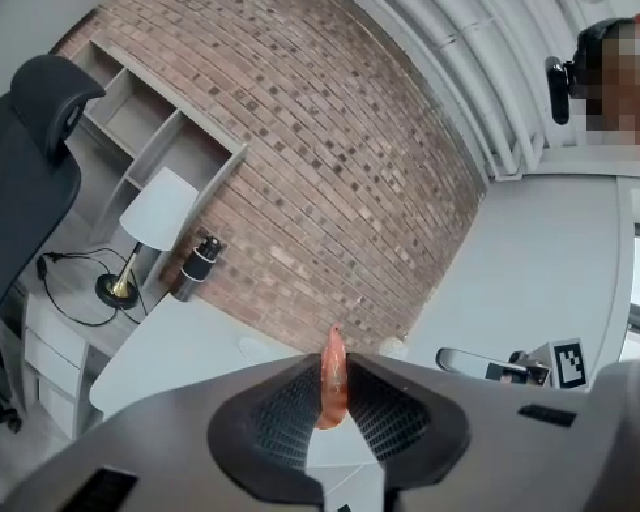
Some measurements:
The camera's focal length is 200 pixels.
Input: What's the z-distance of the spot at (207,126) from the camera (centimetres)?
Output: 53.1cm
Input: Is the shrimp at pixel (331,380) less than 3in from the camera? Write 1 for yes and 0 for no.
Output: 0
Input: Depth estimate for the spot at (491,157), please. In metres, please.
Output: 1.074m
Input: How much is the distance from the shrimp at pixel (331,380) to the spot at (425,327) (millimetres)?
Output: 1353mm
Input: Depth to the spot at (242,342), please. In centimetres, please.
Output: 67.4cm
